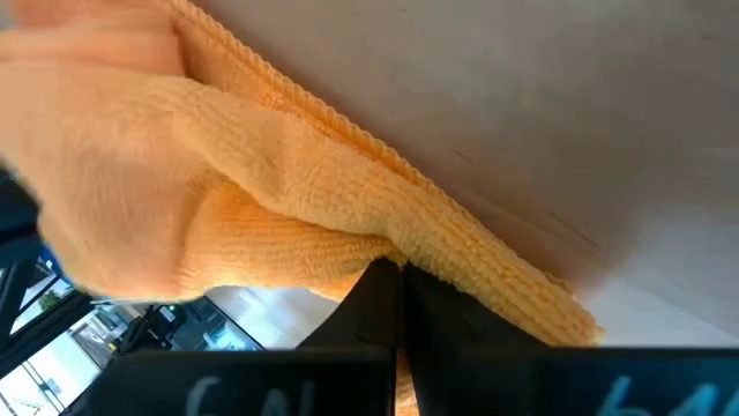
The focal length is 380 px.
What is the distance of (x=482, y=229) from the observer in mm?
92

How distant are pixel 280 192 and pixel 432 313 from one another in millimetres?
54

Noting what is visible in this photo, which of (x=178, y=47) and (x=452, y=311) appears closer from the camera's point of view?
(x=452, y=311)

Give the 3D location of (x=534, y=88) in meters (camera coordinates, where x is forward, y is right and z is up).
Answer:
(0.069, 0.030, 0.022)

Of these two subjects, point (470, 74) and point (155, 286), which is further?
point (155, 286)

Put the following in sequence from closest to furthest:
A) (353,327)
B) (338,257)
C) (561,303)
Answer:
(353,327), (561,303), (338,257)

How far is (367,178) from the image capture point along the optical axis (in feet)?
0.314

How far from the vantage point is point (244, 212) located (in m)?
0.114

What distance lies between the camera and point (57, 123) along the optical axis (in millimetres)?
115

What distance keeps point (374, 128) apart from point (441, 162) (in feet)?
0.066

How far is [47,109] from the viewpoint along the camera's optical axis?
115 millimetres

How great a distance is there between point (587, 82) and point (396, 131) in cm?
4.3

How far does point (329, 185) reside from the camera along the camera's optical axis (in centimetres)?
9.7

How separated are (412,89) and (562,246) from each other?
4.9 cm

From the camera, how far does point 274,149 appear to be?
10.3cm

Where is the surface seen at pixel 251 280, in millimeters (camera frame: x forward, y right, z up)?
(119, -37, -23)

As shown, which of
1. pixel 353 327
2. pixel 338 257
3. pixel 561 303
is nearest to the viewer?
pixel 353 327

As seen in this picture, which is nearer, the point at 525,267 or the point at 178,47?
the point at 525,267

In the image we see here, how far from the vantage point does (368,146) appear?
0.329 ft

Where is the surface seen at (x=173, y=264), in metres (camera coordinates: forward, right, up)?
(0.121, -0.063, -0.018)

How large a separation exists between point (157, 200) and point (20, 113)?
0.052m

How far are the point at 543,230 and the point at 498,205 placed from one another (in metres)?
0.011

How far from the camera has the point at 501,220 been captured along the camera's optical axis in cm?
9.0
